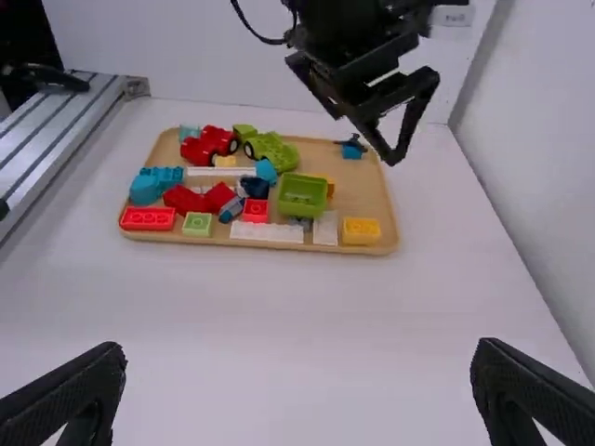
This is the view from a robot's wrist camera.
- fingertip distance (the green box-shaped block): 435 mm.
- distance from fingertips to the wooden tray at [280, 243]: 380 mm.
